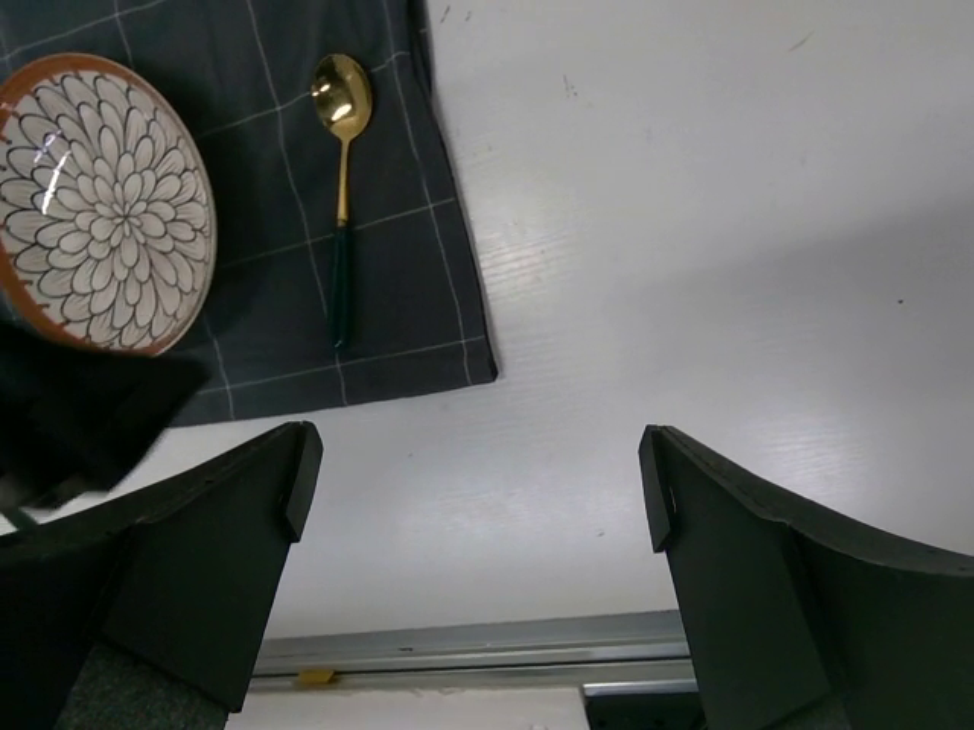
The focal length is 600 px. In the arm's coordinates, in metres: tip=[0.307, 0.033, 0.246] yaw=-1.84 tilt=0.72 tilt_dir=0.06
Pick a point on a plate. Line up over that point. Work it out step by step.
Plate: pixel (107, 196)
Where the gripper would land: (596, 320)
Gap right in the picture: about -0.353 m
Gap up in the picture: about 0.082 m
Picture right, in the arm's axes = (cos(yaw), sin(yaw)) = (cos(-1.84), sin(-1.84)) = (-0.266, -0.964)
Picture up, in the arm's axes = (-sin(yaw), cos(yaw)) = (0.964, -0.266)
Move = gap right * picture right + gap up * picture up = -0.353 * (-0.266, -0.964) + 0.082 * (0.964, -0.266) = (0.173, 0.318) m
New position = tip + move = (0.307, 0.033) + (0.173, 0.318) = (0.480, 0.351) m
Length of the move = sqrt(0.173^2 + 0.318^2) = 0.362 m
Lined up before the move (within 0.02 m)? 0.362 >= 0.02, so no
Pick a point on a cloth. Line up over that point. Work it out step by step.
Cloth: pixel (232, 61)
Where the gripper would land: (596, 320)
Gap right in the picture: about -0.237 m
Gap up in the picture: about 0.165 m
Picture right, in the arm's axes = (cos(yaw), sin(yaw)) = (cos(-1.84), sin(-1.84)) = (-0.266, -0.964)
Picture up, in the arm's axes = (-sin(yaw), cos(yaw)) = (0.964, -0.266)
Move = gap right * picture right + gap up * picture up = -0.237 * (-0.266, -0.964) + 0.165 * (0.964, -0.266) = (0.222, 0.185) m
New position = tip + move = (0.307, 0.033) + (0.222, 0.185) = (0.529, 0.218) m
Length of the move = sqrt(0.222^2 + 0.185^2) = 0.289 m
Lined up before the move (within 0.02 m)? 0.289 >= 0.02, so no
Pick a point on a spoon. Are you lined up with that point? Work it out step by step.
Spoon: pixel (340, 87)
Where the gripper would land: (596, 320)
Gap right in the picture: about -0.157 m
Gap up in the picture: about 0.141 m
Picture right, in the arm's axes = (cos(yaw), sin(yaw)) = (cos(-1.84), sin(-1.84)) = (-0.266, -0.964)
Picture up, in the arm's axes = (-sin(yaw), cos(yaw)) = (0.964, -0.266)
Move = gap right * picture right + gap up * picture up = -0.157 * (-0.266, -0.964) + 0.141 * (0.964, -0.266) = (0.178, 0.114) m
New position = tip + move = (0.307, 0.033) + (0.178, 0.114) = (0.485, 0.147) m
Length of the move = sqrt(0.178^2 + 0.114^2) = 0.211 m
Lined up (within 0.02 m)? 0.211 >= 0.02, so no
